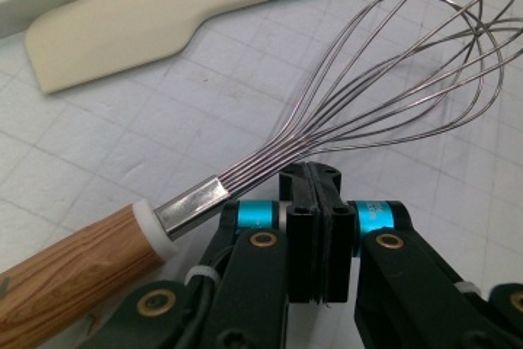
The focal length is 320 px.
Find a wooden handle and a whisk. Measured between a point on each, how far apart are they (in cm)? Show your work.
Wooden handle: pixel (31, 301), depth ≈ 7.6 cm
Whisk: pixel (343, 118), depth ≈ 13.3 cm
Offset in the image plane ≈ 10.4 cm
Depth offset = 13.3 - 7.6 = 5.7 cm
Distance = √(offset in the image plane² + depth offset²) = √(10.4² + 5.7²) = 11.9 cm
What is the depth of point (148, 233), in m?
0.08
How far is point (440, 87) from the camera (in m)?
0.15
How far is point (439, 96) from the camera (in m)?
0.14
